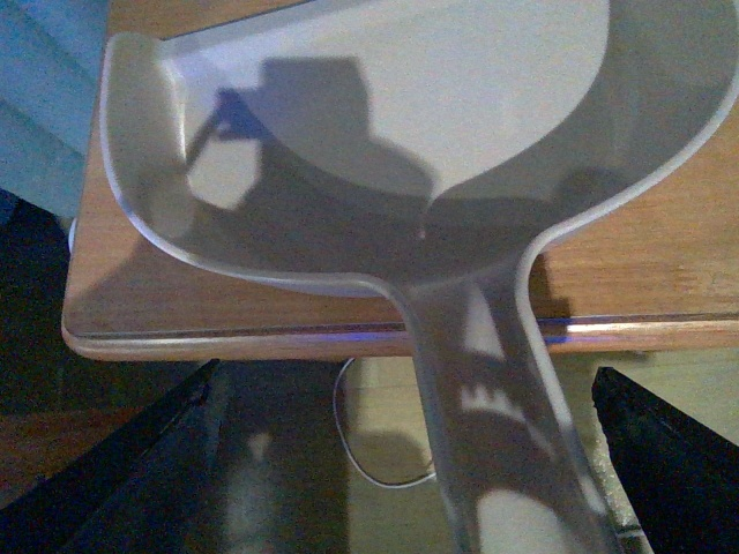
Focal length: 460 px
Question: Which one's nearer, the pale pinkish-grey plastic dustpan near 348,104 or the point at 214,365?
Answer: point at 214,365

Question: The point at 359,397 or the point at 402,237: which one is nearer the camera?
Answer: point at 402,237

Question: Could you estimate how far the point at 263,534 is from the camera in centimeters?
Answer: 65.7

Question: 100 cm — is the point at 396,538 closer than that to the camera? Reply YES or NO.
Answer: YES.

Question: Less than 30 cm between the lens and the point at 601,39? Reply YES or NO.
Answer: YES.

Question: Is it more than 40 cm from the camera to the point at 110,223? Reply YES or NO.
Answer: NO.

